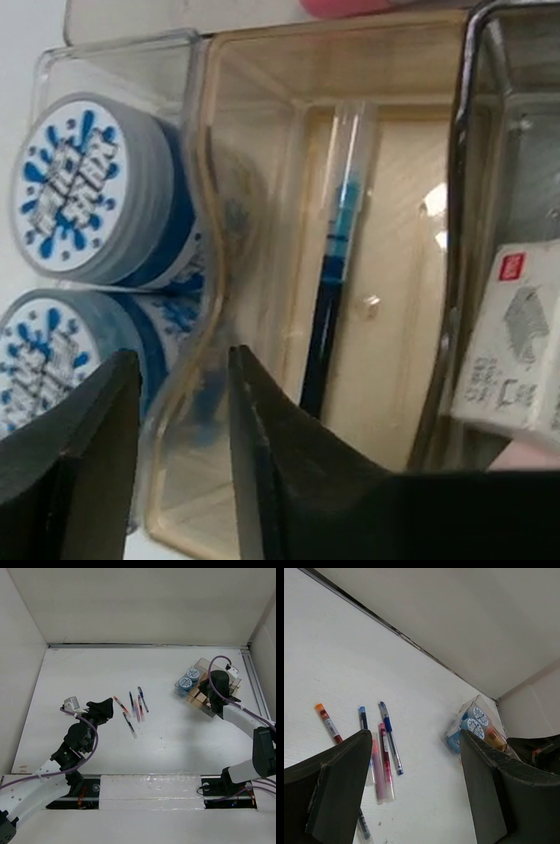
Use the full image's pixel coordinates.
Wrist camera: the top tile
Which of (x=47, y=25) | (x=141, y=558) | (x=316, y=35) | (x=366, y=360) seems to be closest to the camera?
(x=316, y=35)

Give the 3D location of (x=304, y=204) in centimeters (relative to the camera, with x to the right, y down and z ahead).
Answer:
(0.9, -2.9, 25.6)

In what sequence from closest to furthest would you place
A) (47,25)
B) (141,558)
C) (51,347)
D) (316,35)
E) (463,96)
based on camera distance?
(463,96)
(316,35)
(51,347)
(141,558)
(47,25)

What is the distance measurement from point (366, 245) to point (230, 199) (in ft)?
0.177

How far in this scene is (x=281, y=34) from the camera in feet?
0.629

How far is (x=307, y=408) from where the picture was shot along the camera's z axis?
0.813 feet

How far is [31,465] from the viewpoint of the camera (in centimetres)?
7.9

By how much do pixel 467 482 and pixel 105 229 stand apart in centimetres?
18.0

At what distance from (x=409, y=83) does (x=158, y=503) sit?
6.28 inches

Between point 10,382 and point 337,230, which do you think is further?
point 337,230

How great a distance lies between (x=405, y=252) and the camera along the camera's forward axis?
0.237 m

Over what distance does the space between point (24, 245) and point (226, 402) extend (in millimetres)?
91

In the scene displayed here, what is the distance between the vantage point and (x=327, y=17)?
0.231m

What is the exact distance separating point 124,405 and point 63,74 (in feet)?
0.527

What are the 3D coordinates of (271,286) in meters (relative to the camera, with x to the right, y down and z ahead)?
(-0.004, 0.003, 0.256)

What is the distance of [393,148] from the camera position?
0.791 feet

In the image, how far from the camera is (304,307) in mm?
253

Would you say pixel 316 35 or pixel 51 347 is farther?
pixel 51 347

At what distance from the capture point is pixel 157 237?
0.209 metres

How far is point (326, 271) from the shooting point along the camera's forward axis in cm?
24.7

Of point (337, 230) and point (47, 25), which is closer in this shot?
point (337, 230)

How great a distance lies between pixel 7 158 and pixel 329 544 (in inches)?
13.36

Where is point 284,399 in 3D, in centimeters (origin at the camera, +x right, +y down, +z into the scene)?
(0.1, 2.0, 10.9)
